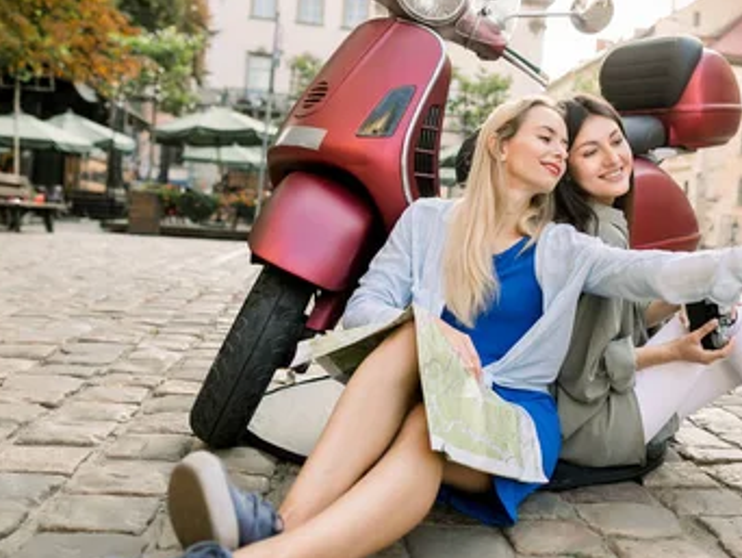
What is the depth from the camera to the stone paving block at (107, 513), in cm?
206.2
